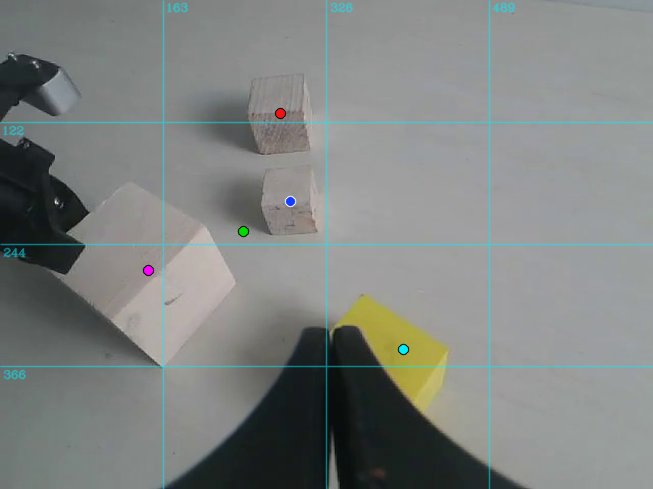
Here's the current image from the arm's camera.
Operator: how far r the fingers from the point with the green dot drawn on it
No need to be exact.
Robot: About 312 millimeters.
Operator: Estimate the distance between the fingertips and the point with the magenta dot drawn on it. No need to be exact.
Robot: That's about 222 millimeters.
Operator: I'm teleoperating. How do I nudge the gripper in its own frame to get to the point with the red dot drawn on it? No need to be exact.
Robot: Roughly 36 millimeters left, 13 millimeters up and 335 millimeters forward.
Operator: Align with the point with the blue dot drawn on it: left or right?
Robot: Going by the photo, left.
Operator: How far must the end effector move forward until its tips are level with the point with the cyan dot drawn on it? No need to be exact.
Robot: Estimated 138 millimeters.
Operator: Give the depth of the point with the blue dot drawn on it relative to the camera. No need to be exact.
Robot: Somewhere near 386 millimeters.
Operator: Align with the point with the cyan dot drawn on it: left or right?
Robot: I'm going with right.
